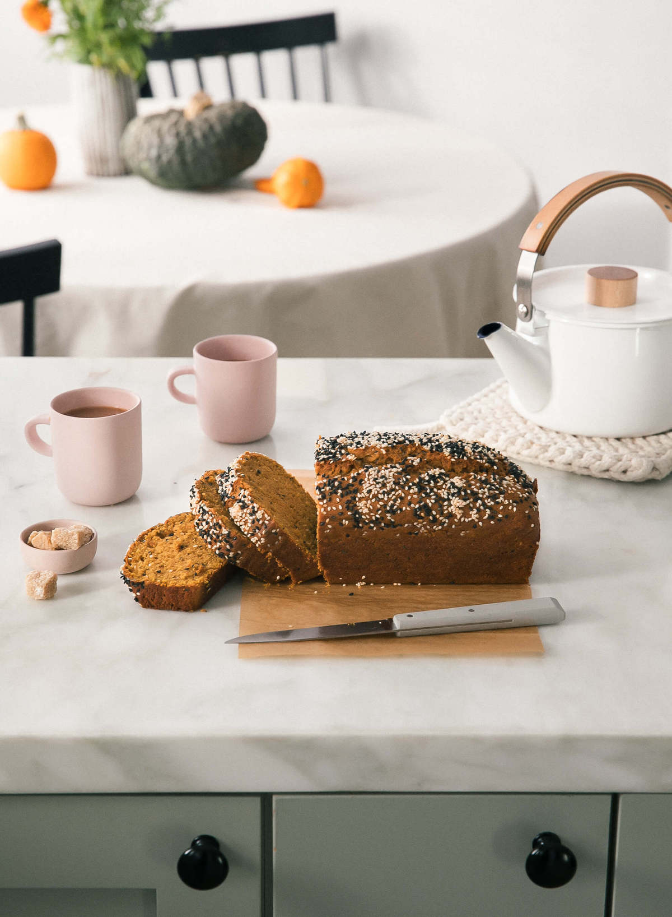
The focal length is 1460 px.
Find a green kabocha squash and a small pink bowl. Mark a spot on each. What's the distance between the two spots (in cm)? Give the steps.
Green kabocha squash: at (195, 144), depth ≈ 206.2 cm
Small pink bowl: at (59, 556), depth ≈ 99.6 cm
Gap across the image ≈ 51.1 cm
Depth gap = 206.2 - 99.6 = 106.6 cm
Distance = √(gap across the image² + depth gap²) = √(51.1² + 106.6²) = 118.2 cm
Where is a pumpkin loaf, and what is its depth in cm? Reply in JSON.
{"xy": [421, 510], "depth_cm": 98.6}
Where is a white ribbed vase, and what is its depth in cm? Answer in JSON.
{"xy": [102, 116], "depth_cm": 219.4}
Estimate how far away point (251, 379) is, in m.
1.173
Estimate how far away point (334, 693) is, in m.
0.897
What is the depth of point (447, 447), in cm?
102.6
